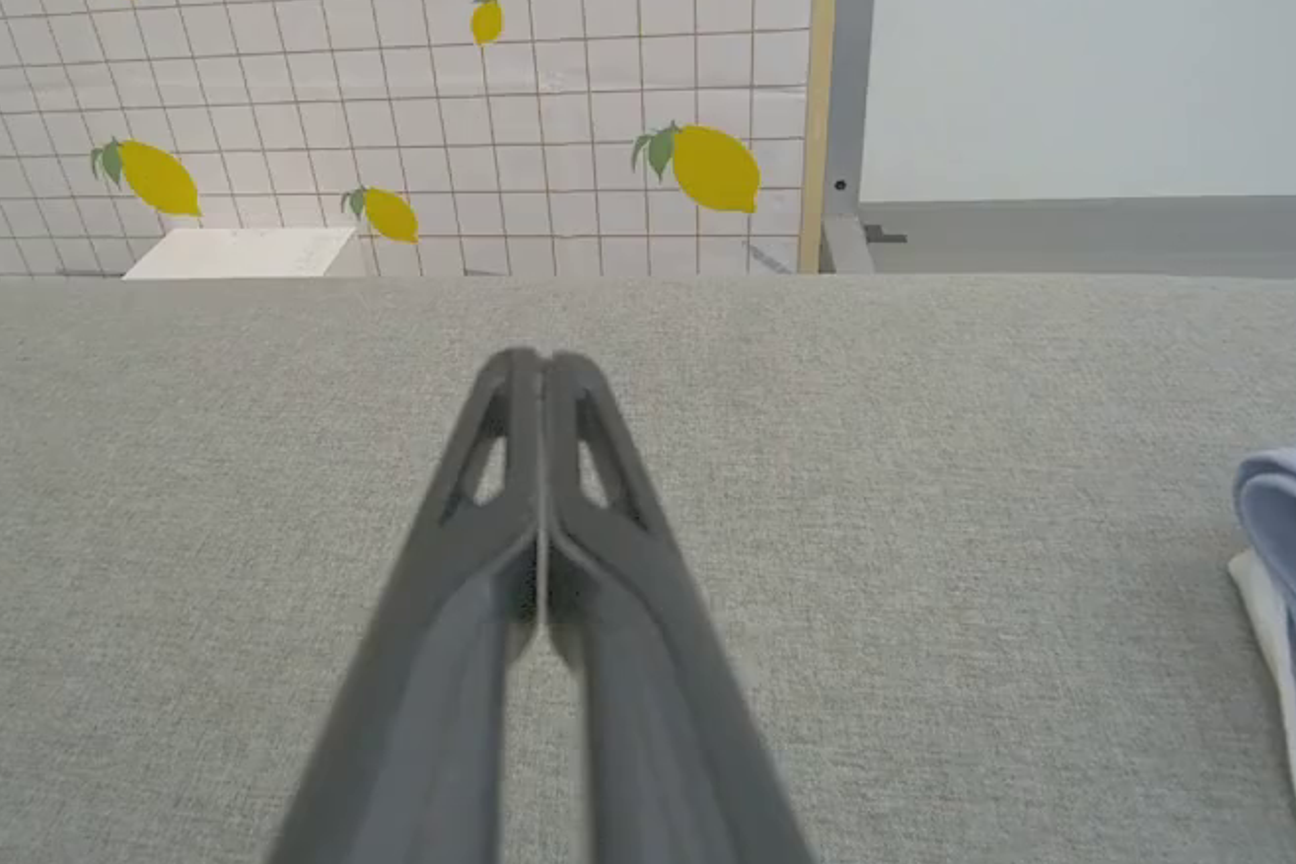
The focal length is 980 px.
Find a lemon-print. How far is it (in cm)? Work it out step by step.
Position in the image: (693, 150)
Edge pixels: (648, 132), (756, 194)
Apparent size = √((756 − 648)² + (194 − 132)²) = 125 px
Actual size ≈ 12.0 cm
Distance = focal length × actual size ÷ apparent size = 980 × 12.0 ÷ 125 = 94.1 cm
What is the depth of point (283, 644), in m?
0.278
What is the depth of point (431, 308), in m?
0.448
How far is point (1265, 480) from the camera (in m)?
0.241
